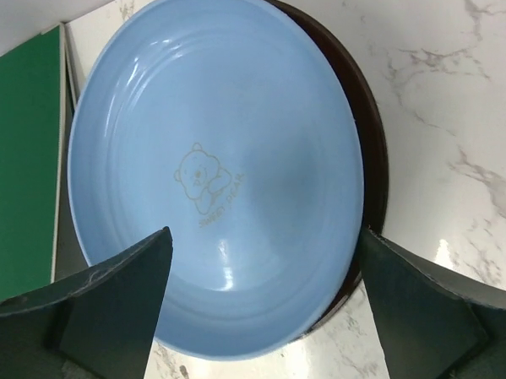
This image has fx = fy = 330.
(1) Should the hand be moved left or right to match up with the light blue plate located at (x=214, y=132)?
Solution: left
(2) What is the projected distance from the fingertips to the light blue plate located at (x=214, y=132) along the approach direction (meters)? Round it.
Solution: 0.07 meters
